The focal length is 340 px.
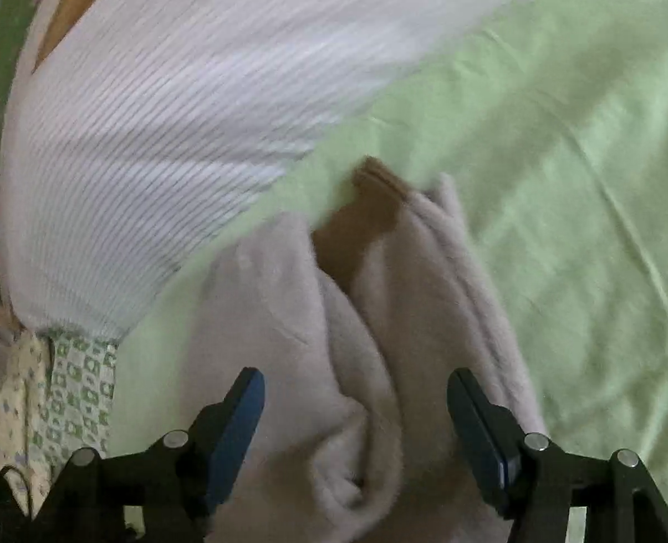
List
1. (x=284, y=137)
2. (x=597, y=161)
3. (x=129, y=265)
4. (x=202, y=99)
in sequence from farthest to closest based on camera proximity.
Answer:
1. (x=129, y=265)
2. (x=284, y=137)
3. (x=202, y=99)
4. (x=597, y=161)

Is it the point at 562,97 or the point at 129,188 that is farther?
the point at 129,188

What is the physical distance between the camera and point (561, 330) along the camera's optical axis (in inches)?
5.52

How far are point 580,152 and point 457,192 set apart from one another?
93 millimetres

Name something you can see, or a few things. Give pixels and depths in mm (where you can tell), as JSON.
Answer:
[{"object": "white striped cover", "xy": [180, 85], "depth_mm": 267}, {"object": "garment", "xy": [368, 396]}]

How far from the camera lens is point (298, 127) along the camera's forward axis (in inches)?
12.25

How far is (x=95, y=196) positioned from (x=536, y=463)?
0.468 metres

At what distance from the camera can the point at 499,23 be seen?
21.5 cm

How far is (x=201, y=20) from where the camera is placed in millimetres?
229

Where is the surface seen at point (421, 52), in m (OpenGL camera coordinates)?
(0.073, 0.192, -0.247)

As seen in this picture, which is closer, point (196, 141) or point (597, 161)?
point (597, 161)

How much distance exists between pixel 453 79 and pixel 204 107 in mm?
226

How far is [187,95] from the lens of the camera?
0.274 meters

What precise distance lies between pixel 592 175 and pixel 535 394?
0.130 metres

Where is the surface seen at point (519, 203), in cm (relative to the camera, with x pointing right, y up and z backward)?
(11.3, 4.3, -18.6)

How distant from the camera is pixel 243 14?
0.228 meters

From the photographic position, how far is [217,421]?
0.277 feet

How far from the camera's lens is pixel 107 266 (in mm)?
446
